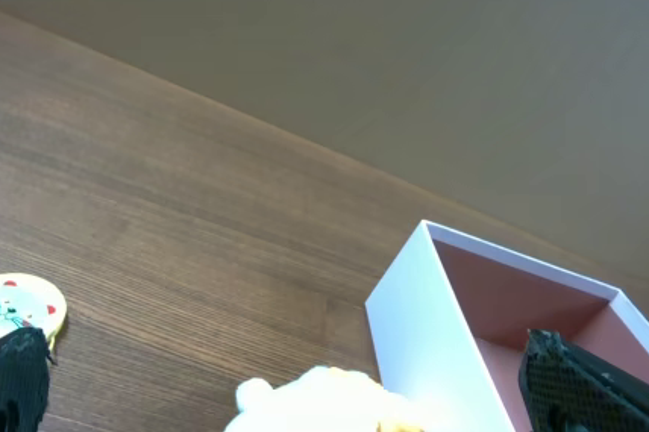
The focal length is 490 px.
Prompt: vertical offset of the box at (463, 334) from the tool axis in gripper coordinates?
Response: down by 12.1 cm

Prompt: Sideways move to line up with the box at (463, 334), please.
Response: right by 9.5 cm

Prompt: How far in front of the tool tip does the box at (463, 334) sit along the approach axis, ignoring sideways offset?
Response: roughly 13.2 cm

